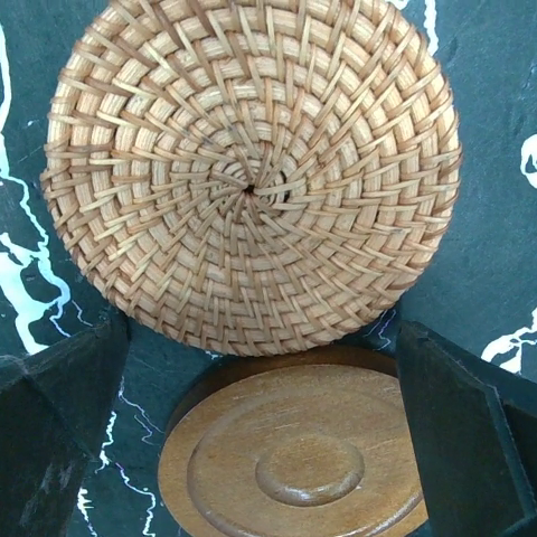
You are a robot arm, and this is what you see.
How far in the gripper's pointing direction does the woven coaster at 253,168 lie beyond the fingertips? No need to be exact.
Answer:
2 cm.
For this frame, decide whether the end effector is aligned with the woven coaster at 253,168 to within 2.1 cm.
Answer:
Nope.
Report fingertip-to-wooden coaster at 294,459 range. No need to be exact.
Answer:
6 cm.
